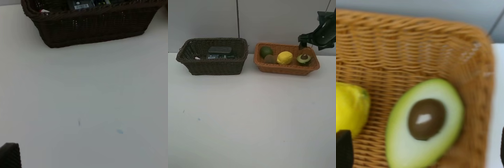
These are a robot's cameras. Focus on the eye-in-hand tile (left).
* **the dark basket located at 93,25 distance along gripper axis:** 415 mm
